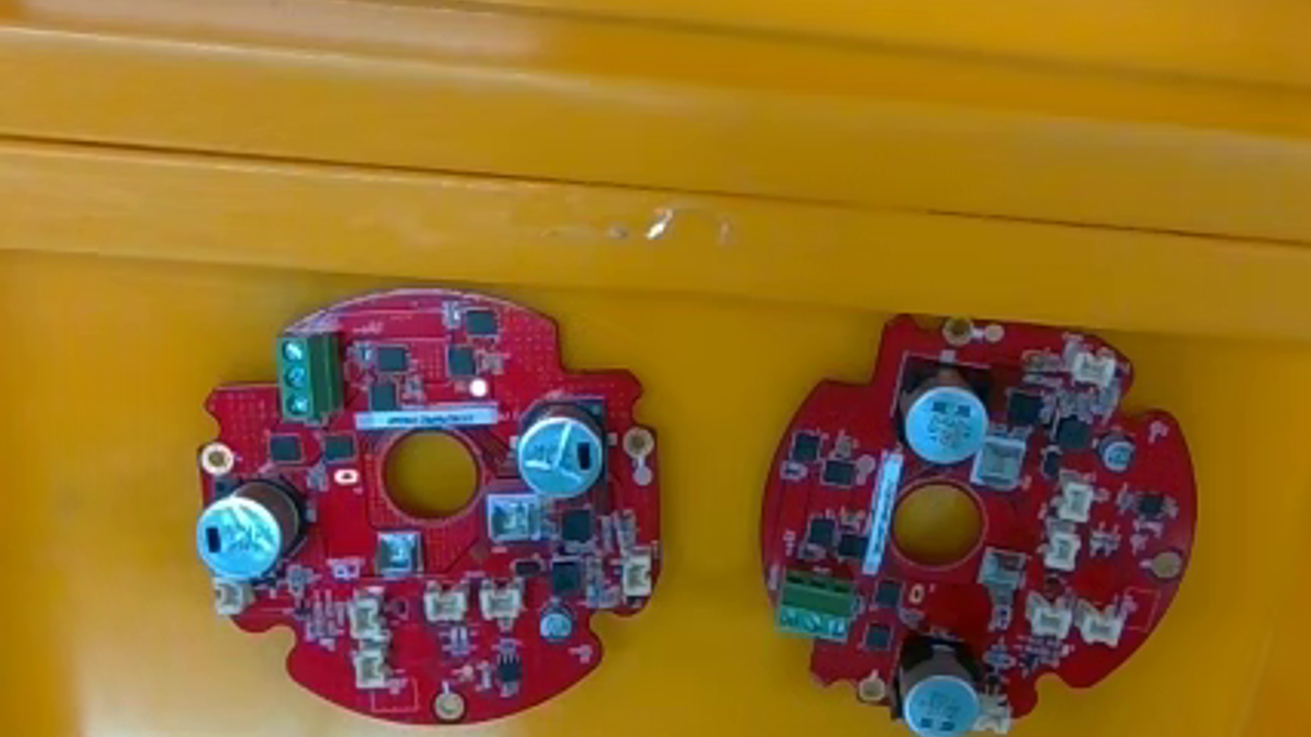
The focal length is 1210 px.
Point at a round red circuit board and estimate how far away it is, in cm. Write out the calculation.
Position in the image: (1076, 532)
Opposite edges: (762, 519), (1188, 543)
Size in the image = sqrt((1188 - 762)^2 + (543 - 519)^2) = 427 px
Actual size ≈ 9.0 cm
Distance from the camera = focal length * actual size / size in the image = 1210 * 9.0 / 427 = 25.5 cm
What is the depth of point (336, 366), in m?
0.236
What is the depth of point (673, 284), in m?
0.175
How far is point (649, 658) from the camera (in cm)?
27.2
